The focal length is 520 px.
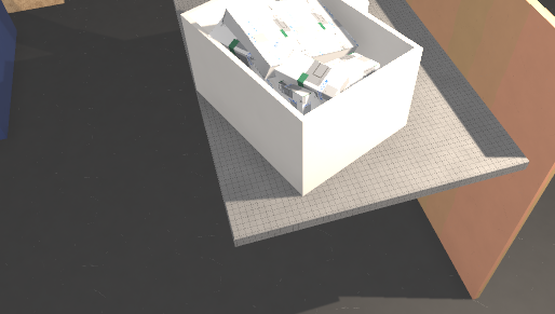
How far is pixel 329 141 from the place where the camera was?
3.185ft

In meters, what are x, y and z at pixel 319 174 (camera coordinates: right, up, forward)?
(0.083, -0.034, 1.025)

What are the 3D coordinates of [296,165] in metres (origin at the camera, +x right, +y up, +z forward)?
(0.037, -0.016, 0.987)

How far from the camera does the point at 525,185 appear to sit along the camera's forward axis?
1208 mm

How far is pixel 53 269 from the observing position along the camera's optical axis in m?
1.757

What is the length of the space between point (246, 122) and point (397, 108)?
1.041ft

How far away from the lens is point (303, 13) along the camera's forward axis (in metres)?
1.080

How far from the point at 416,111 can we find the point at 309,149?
360 millimetres

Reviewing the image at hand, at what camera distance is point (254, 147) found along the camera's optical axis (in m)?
1.123

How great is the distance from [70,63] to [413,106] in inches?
71.24

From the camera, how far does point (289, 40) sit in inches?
39.75

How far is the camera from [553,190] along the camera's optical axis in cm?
187.2

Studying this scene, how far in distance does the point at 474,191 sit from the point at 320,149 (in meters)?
0.688

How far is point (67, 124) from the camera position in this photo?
85.47 inches

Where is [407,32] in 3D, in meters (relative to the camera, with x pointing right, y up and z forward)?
(0.346, 0.330, 1.351)

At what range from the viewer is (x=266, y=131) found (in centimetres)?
102.1
